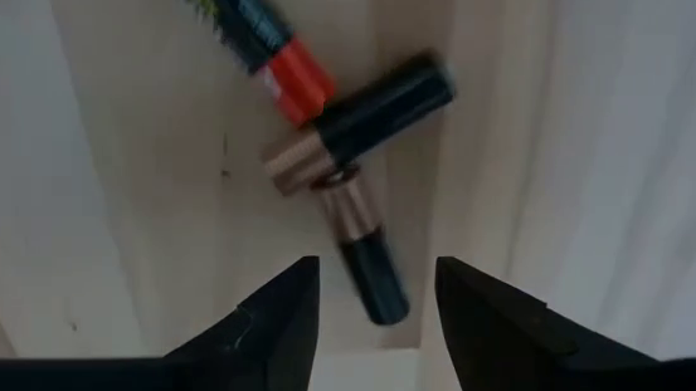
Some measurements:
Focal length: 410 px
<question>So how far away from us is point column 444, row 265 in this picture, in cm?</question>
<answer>That's 10 cm.</answer>
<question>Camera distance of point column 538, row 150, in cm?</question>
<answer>Close to 11 cm.</answer>
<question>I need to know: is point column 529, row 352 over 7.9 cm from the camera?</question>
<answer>nope</answer>
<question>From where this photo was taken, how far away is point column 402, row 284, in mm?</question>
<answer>Its depth is about 128 mm.</answer>
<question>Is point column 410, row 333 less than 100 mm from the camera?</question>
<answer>nope</answer>
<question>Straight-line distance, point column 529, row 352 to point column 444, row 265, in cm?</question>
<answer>The distance is about 4 cm.</answer>
